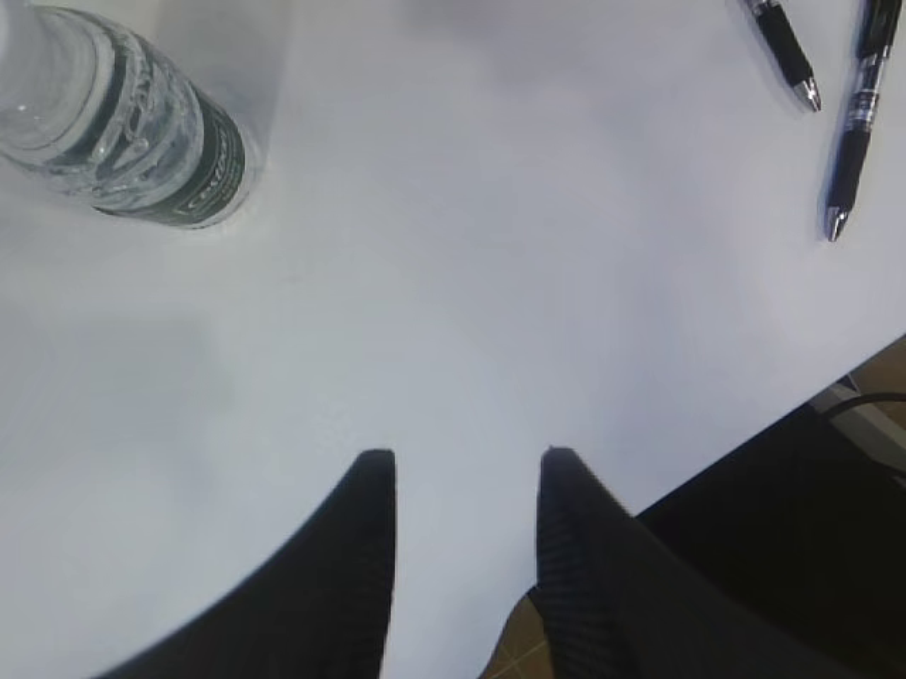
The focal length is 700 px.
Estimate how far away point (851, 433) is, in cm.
75.7
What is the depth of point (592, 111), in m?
0.346
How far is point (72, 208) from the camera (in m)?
0.342
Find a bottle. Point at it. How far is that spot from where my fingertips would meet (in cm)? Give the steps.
Where the fingertips would meet: at (467, 498), depth: about 12.0 cm
Bottle: at (102, 119), depth: about 21.3 cm
Forward = object depth - fingertip depth = 21.3 - 12.0 = 9.3 cm
Right of the fingertips: about -10.8 cm
Down from the fingertips: about -9.1 cm
Distance = sqrt(forward^2 + right^2 + down^2) = sqrt(9.3^2 + (-10.8)^2 + (-9.1)^2) = 16.9 cm
